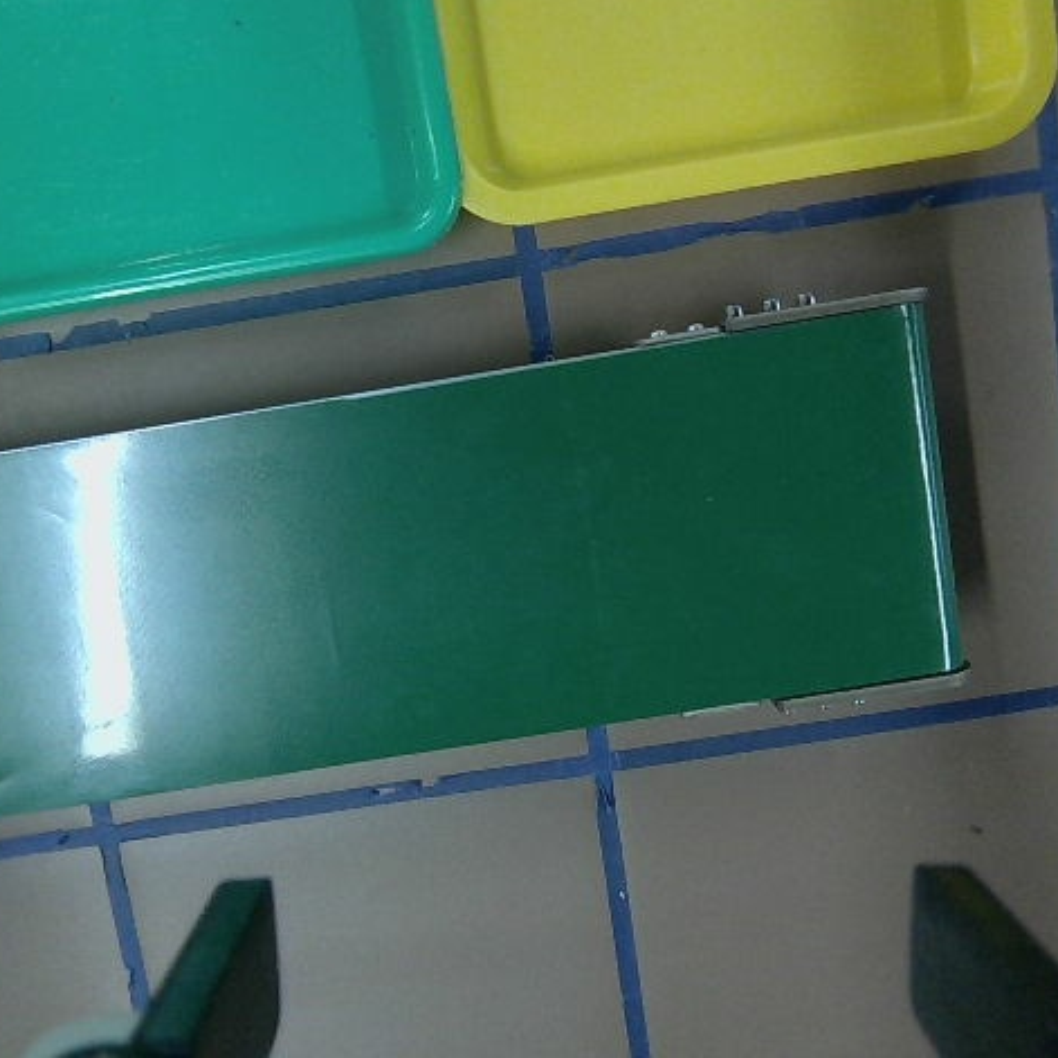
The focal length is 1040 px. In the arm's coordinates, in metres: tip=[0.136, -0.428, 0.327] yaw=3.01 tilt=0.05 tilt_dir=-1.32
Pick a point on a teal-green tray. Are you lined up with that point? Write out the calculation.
Teal-green tray: pixel (93, 142)
Spot straight below the gripper: (553, 617)
Error right in the image ≈ -0.200 m
Error up in the image ≈ 0.209 m
Image right, in the arm's axes = (cos(yaw), sin(yaw)) = (cos(3.01), sin(3.01)) = (-0.991, 0.131)
Image up, in the arm's axes = (-sin(yaw), cos(yaw)) = (-0.131, -0.991)
Move = error right × image right + error up × image up = -0.200 × (-0.991, 0.131) + 0.209 × (-0.131, -0.991) = (0.171, -0.233) m
Target = tip + move = (0.136, -0.428) + (0.171, -0.233) = (0.307, -0.661) m
Length of the move = √(0.171² + (-0.233)²) = 0.289 m
Lined up (within 0.02 m)? 0.289 ≥ 0.02, so no
